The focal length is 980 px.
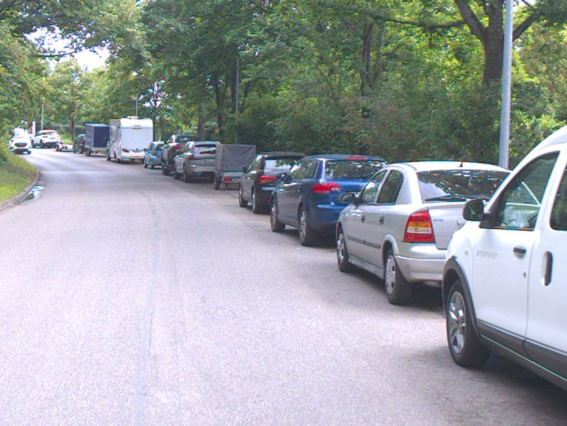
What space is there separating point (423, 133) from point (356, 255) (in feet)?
28.0

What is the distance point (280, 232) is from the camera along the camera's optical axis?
18544 mm

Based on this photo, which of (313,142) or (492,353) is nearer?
(492,353)

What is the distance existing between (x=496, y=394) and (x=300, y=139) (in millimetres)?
25488

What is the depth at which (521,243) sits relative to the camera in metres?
6.34

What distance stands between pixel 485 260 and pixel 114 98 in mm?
71633

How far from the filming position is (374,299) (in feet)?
35.0

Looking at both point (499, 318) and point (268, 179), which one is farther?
point (268, 179)

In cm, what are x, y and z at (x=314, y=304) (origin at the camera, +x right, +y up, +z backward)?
(31, -88, -1011)

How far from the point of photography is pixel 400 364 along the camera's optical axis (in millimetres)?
7509

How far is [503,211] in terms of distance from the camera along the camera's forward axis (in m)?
6.76

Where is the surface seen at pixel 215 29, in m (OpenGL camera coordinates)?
(-2.78, 7.09, -39.37)

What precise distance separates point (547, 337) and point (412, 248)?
383cm

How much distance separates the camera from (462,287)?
7.55m

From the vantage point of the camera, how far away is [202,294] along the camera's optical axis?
10.6 metres

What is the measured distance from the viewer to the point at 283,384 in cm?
667

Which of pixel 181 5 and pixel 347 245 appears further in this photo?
pixel 181 5

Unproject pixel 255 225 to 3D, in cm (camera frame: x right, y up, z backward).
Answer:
(-57, -25, -1973)

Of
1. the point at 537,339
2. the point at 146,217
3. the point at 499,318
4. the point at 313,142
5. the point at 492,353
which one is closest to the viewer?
the point at 537,339

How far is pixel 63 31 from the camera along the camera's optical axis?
40327 millimetres

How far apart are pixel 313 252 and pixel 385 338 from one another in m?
6.73

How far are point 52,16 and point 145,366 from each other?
3273 cm

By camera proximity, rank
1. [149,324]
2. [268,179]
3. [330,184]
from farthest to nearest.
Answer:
[268,179] > [330,184] > [149,324]
